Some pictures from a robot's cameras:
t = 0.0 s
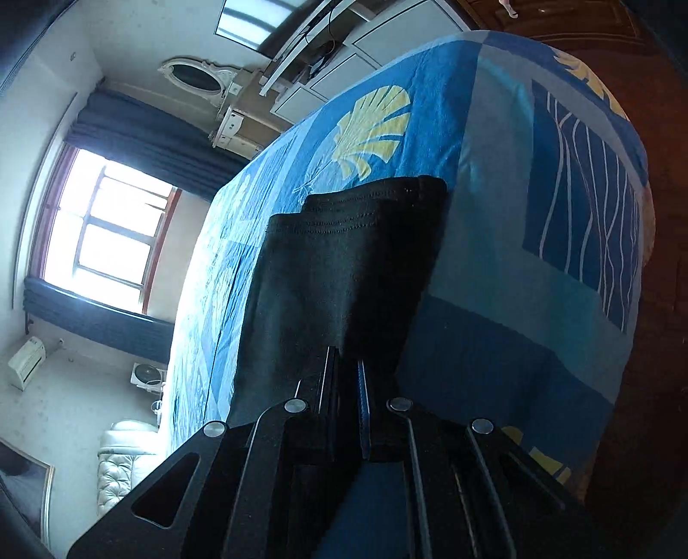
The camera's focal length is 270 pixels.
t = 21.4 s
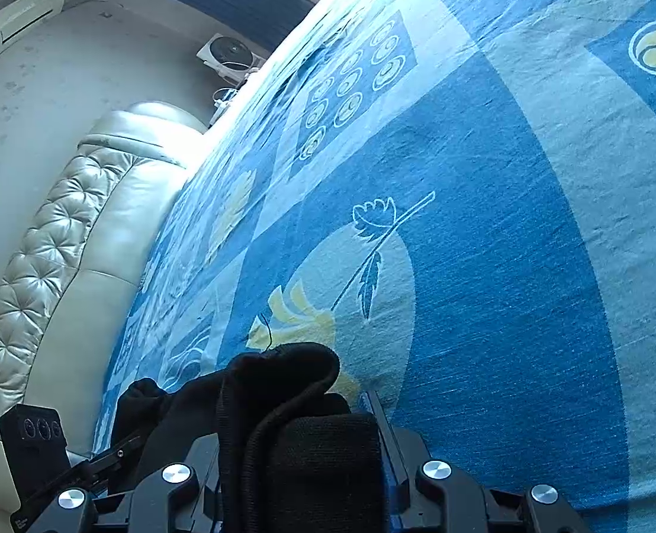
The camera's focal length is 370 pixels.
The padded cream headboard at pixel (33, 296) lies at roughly 94.3 centimetres from the camera.
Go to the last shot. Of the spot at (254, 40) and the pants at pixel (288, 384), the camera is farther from the spot at (254, 40).
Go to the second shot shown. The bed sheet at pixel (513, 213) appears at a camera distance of 9.8 centimetres.
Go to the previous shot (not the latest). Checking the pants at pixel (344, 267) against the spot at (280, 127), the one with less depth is the pants at pixel (344, 267).
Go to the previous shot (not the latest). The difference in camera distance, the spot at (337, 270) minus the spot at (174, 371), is -86.7 centimetres.
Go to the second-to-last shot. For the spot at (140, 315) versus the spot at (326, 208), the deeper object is the spot at (140, 315).
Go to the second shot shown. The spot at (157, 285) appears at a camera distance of 81.5 centimetres.
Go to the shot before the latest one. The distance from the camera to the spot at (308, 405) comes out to 7.7 centimetres.
